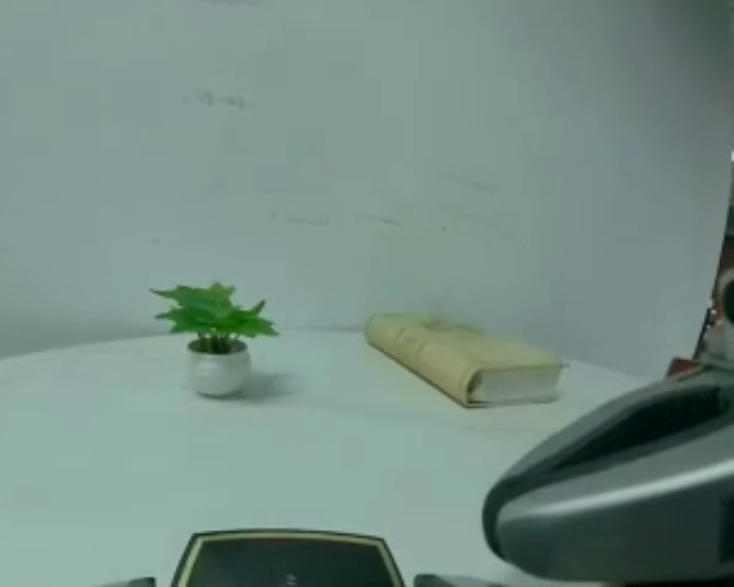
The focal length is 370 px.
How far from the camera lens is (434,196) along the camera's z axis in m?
0.65

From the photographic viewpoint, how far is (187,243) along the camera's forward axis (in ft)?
1.57

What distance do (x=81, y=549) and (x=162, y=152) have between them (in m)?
0.47

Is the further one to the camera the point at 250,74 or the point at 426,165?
the point at 426,165

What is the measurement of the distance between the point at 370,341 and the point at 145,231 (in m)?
0.35

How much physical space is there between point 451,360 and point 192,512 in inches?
11.66

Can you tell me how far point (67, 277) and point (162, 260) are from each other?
135mm

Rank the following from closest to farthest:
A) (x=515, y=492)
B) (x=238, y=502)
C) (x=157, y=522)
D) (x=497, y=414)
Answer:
(x=515, y=492) < (x=157, y=522) < (x=238, y=502) < (x=497, y=414)

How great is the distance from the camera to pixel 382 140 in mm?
589

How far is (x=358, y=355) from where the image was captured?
48.8 centimetres

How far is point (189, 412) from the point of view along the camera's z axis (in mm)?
278

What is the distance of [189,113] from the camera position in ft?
1.49

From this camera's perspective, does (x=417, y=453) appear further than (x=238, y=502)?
Yes

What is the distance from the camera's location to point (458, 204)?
676 mm

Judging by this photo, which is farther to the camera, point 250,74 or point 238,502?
point 250,74

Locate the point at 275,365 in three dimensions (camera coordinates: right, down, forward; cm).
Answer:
(-10.5, 8.1, 41.1)

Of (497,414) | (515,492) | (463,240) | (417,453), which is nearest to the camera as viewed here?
(515,492)

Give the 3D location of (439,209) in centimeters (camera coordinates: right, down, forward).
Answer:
(12.4, -14.5, 65.9)

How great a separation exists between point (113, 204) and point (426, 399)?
0.46 metres

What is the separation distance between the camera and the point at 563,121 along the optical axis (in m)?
0.77

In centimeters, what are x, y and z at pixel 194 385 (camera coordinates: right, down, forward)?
(-15.2, 7.7, 29.5)

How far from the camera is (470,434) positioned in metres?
0.32

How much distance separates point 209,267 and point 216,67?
276 mm
